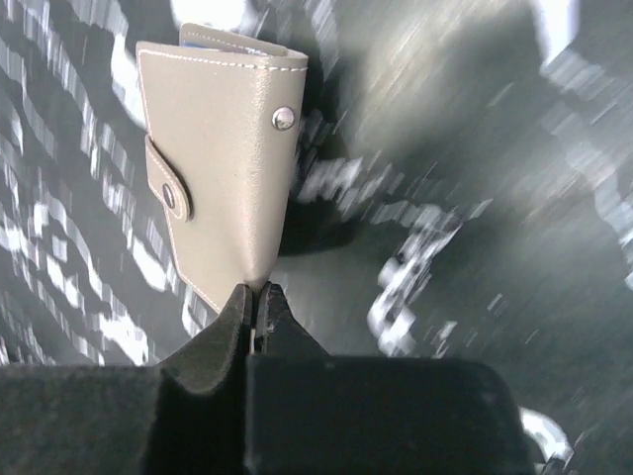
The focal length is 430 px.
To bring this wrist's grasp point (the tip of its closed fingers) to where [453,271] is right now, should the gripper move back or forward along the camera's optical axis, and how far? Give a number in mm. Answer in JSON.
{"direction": "forward", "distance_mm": 22}

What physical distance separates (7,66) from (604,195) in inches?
10.39

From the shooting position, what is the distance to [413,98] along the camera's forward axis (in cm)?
15.2

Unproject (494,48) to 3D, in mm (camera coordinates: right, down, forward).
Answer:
(55, -59, 140)

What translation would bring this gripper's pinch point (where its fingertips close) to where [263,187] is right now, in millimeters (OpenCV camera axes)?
(5, -34, -24)

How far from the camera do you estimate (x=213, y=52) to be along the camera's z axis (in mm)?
119

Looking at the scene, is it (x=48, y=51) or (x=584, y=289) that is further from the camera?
(x=48, y=51)

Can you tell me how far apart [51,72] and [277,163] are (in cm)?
14.8

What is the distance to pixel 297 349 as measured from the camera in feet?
0.278

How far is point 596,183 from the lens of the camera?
14.5cm

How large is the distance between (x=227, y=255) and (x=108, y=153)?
0.330 feet

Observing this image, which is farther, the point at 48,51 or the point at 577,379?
the point at 48,51

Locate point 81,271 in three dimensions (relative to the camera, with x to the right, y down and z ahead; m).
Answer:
(-0.136, 0.020, 0.237)

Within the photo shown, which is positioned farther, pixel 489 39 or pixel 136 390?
pixel 489 39

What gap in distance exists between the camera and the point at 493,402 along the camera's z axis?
0.107 ft

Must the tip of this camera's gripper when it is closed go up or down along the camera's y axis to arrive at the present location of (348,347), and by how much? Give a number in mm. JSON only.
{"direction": "down", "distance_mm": 31}

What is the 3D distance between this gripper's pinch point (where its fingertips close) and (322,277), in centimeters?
4.7

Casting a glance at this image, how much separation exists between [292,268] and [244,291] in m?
0.064

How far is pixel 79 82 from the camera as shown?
19.2cm

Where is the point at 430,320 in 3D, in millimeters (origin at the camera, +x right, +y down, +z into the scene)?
(46, 34, 180)

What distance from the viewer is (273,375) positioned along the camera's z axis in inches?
1.28

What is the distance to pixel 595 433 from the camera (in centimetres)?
17.6

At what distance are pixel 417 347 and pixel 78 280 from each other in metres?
0.192

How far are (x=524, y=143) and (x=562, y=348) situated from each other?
79 mm

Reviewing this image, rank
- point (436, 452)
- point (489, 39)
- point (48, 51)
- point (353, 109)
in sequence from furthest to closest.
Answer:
1. point (48, 51)
2. point (353, 109)
3. point (489, 39)
4. point (436, 452)

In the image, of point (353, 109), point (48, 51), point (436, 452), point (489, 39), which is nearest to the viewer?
point (436, 452)

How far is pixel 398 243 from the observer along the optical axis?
0.567ft
